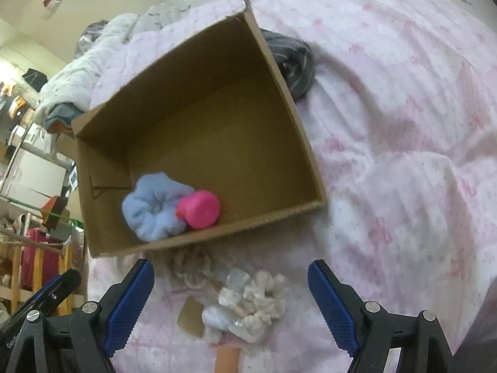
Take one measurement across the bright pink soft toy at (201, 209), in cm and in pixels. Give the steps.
Real size ≈ 4.6 cm
Edges: (183, 219), (219, 201)
Size in pixels = √((219 − 183)² + (219 − 201)²) = 40 px
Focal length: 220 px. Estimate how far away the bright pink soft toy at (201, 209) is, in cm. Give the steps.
Depth = focal length × real size ÷ size in pixels = 220 × 4.6 ÷ 40 = 25.3 cm
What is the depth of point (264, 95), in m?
0.242
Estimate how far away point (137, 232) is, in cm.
25.3
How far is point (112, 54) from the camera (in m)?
0.646
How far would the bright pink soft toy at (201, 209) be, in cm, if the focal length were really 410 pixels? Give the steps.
Depth = focal length × real size ÷ size in pixels = 410 × 4.6 ÷ 40 = 47.1 cm
